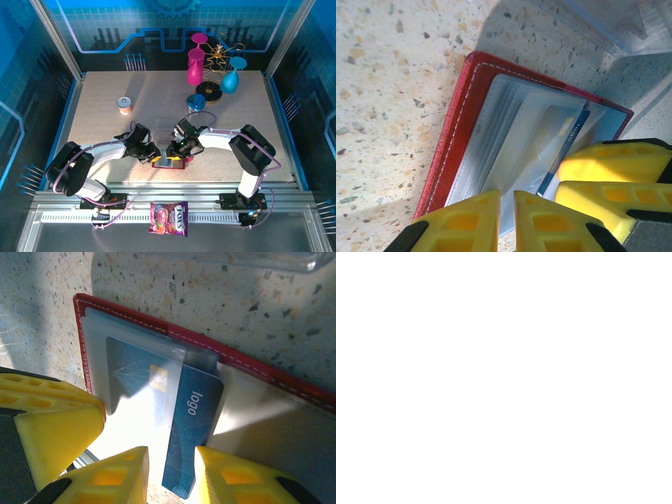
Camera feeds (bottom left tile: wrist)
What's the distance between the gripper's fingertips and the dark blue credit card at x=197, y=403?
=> 1.2 inches
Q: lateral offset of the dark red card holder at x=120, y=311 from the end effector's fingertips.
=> Left by 0.9 inches
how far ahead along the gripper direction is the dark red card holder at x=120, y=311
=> 1.1 inches
